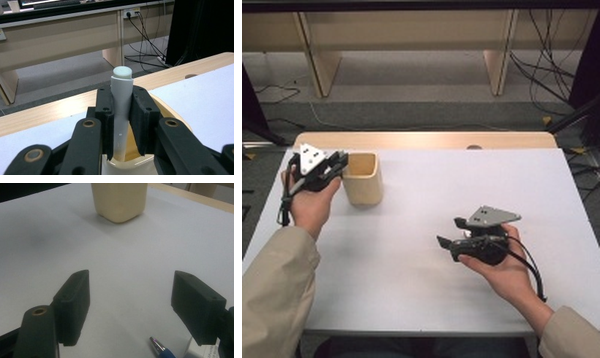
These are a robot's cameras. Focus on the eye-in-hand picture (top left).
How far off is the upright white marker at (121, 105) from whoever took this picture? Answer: Looks like 0.10 m.
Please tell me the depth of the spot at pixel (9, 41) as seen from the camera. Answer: Approximately 1.24 m.
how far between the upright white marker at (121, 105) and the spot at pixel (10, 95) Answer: Around 1.70 m.
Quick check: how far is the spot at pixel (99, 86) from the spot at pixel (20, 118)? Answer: About 1.31 m apart.
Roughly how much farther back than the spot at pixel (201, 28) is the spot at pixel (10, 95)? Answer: Around 0.21 m deeper.
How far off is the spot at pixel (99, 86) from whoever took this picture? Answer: I'd say 1.67 m.
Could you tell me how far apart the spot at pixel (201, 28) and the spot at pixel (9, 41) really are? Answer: Roughly 1.52 m.
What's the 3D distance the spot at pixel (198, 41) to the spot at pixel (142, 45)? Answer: roughly 0.64 m
